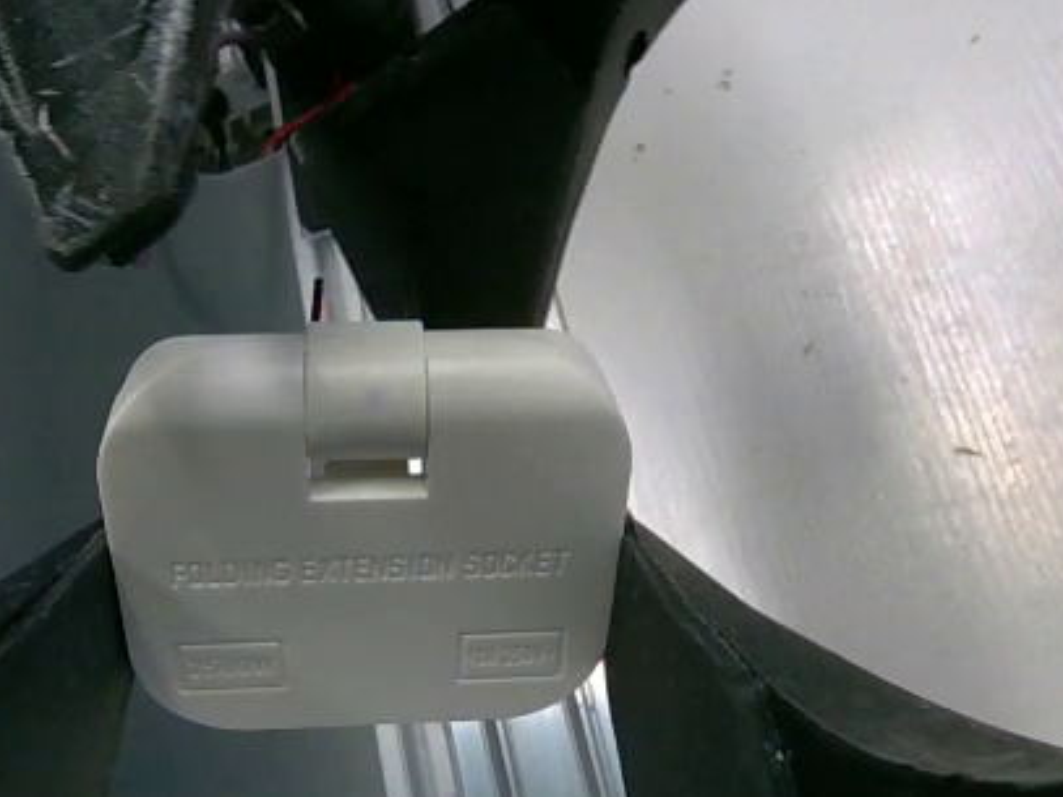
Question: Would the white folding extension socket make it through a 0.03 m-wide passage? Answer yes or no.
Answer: No.

